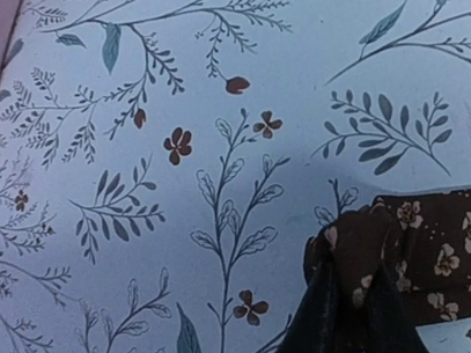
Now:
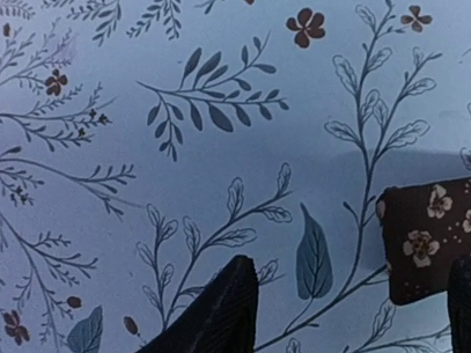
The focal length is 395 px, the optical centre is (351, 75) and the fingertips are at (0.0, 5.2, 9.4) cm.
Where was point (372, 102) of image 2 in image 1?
[227, 212]
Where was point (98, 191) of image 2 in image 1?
[50, 287]
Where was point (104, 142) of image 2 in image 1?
[51, 249]
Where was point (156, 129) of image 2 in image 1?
[81, 238]
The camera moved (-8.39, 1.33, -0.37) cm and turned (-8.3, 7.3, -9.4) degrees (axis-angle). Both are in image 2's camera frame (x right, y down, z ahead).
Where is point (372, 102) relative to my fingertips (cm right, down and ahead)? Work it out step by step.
Same point in image 1: (227, 212)
Lens distortion: significant, but it mostly cancels in the depth
Corrected for the turn = (227, 212) rotated by (8.3, -7.3, 9.4) degrees = (158, 130)
Shift in x = 158 - 372 = -214 px
Pixels from centre = 158 - 351 = -193 px
Depth = (focal length * move right - pixels from centre * move ahead) / shift = (395 * (-8.39) - (-193) * (-0.37)) / (-214) = (-3314.05 - 71.41) / (-214) = -3385.46 / (-214) = 15.8 cm
Right of the camera = (x - centre x) * depth / focal length = (372 - 351) * 15.8 / 395 = 0.8 cm
Down from the camera = (y - centre y) * depth / focal length = (102 - 75) * 15.8 / 395 = 1.1 cm
Offset = (right, down, depth) - fingertips = (0.8, 1.1, 15.8) - (0.0, 5.2, 9.4) = (0.8, -4.1, 6.4) cm
Between the fingers? no
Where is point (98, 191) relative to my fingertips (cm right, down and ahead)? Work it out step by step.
Same point in image 1: (50, 287)
Lens distortion: too large to triangulate
Depth by eye ≈ 13.9 cm
Right of the camera ≈ -10.7 cm
Down from the camera ≈ 4.9 cm
Offset = (right, down, depth) - fingertips = (-10.7, 4.9, 13.9) - (0.0, 5.2, 9.4) = (-10.7, -0.3, 4.5) cm
Between the fingers? no
